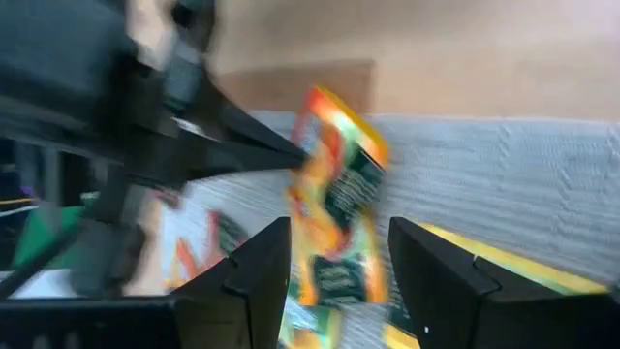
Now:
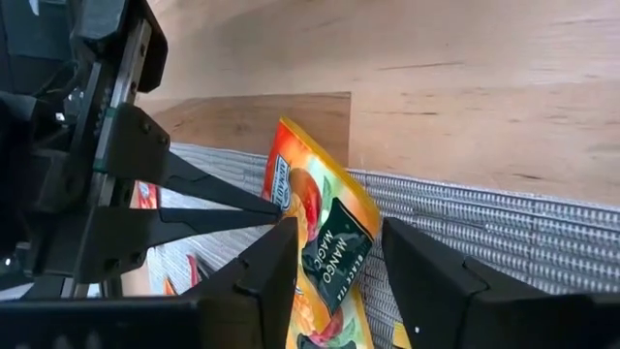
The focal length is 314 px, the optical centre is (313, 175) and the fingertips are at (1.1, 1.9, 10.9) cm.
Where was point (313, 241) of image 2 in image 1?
[331, 177]
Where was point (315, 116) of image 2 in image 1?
[343, 79]
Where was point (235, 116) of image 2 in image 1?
[273, 83]
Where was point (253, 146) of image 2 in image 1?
[286, 106]
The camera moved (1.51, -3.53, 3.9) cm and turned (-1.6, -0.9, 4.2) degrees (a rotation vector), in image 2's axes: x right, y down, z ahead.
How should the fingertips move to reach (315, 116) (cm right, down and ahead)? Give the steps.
Match in image 1: (343, 79)
Lens distortion: small
With the camera's turn undone = (343, 79) rotated by (1.6, 0.9, -4.2) degrees = (341, 67)
Disparity in y = 67 - 116 = -49 px
Pixels from centre = 67 - 175 = -108 px
Depth = (focal length * move down - pixels from centre * move ahead) / disparity = (314 * (-3.53) - (-108) * 3.9) / (-49) = (-1108.42 - (-421.2)) / (-49) = -687.22 / (-49) = 14.0 cm
Right of the camera = (x - centre x) * depth / focal length = (315 - 313) * 14.0 / 314 = 0.1 cm
Down from the camera = (y - centre y) * depth / focal length = (116 - 175) * 14.0 / 314 = -2.6 cm
Offset = (right, down, depth) - fingertips = (0.1, -2.6, 14.0) - (1.1, 1.9, 10.9) = (-1.0, -4.5, 3.1) cm
Between the fingers? no
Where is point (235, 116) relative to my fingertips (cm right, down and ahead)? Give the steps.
Match in image 1: (273, 83)
Lens distortion: small
With the camera's turn undone = (273, 83) rotated by (1.6, 0.9, -4.2) degrees = (271, 77)
Disparity in y = 77 - 116 = -39 px
Pixels from centre = 77 - 175 = -98 px
Depth = (focal length * move down - pixels from centre * move ahead) / disparity = (314 * (-3.53) - (-98) * 3.9) / (-39) = (-1108.42 - (-382.2)) / (-39) = -726.22 / (-39) = 18.6 cm
Right of the camera = (x - centre x) * depth / focal length = (235 - 313) * 18.6 / 314 = -4.6 cm
Down from the camera = (y - centre y) * depth / focal length = (116 - 175) * 18.6 / 314 = -3.5 cm
Offset = (right, down, depth) - fingertips = (-4.6, -3.5, 18.6) - (1.1, 1.9, 10.9) = (-5.7, -5.4, 7.7) cm
Between the fingers? no
